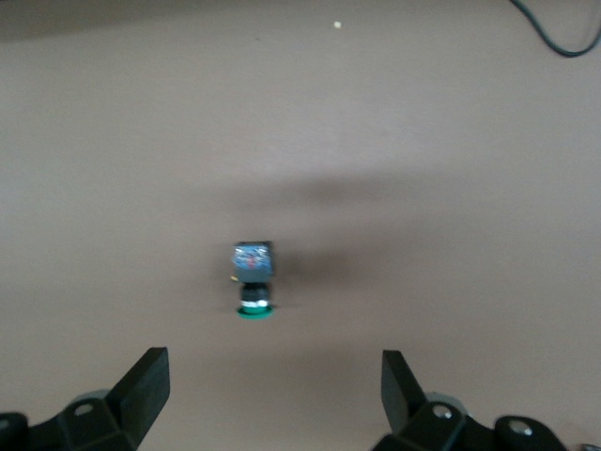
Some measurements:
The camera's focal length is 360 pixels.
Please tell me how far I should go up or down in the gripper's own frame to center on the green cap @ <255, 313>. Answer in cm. 5.5 down
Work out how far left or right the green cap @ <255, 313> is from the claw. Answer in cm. 3.6 left
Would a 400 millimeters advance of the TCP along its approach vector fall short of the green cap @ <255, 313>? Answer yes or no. No.
